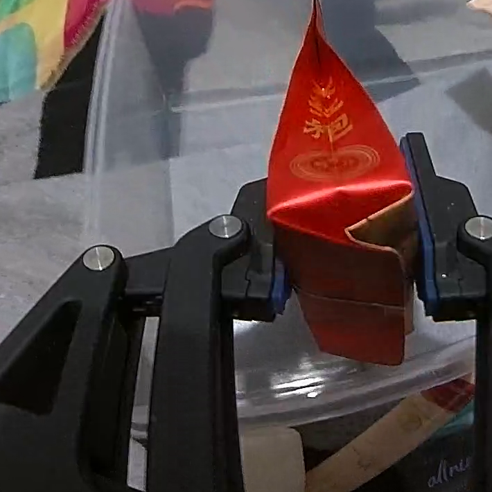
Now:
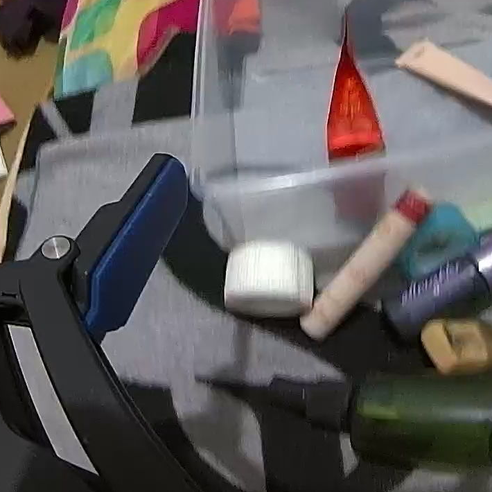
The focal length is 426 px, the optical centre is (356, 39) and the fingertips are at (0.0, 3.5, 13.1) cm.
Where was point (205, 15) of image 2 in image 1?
[115, 23]
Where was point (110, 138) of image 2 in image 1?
[7, 199]
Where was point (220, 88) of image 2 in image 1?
[148, 121]
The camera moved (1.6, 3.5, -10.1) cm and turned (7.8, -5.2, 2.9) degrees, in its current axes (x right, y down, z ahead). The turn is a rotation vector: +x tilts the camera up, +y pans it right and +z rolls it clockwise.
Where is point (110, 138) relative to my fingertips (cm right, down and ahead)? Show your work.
Match in image 1: (7, 199)
Lens distortion: too large to triangulate
Estimated depth ~ 23.7 cm
Right of the camera ~ -15.9 cm
Down from the camera ~ 6.4 cm
From the fingertips = (right, down, depth) - fingertips = (-15.9, 6.4, 23.7) - (0.0, 3.5, 13.1) = (-15.9, 2.9, 10.6) cm
Would the fingertips close on that exact spot? no
